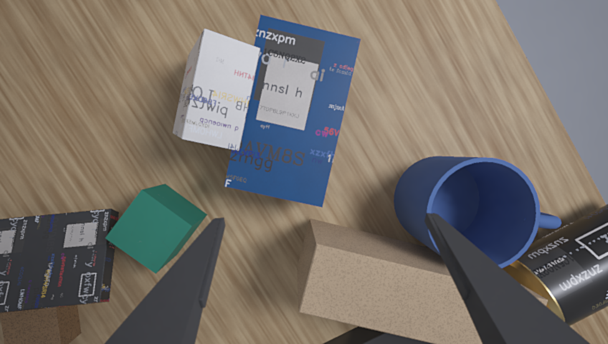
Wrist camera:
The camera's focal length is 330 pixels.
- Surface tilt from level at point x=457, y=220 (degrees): 0°
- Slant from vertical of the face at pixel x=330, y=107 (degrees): 90°
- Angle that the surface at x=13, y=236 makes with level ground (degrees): 25°
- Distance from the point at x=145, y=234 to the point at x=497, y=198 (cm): 29.0 centimeters
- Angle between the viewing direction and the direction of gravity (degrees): 4°
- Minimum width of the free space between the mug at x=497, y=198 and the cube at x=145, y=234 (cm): 17.4 centimeters
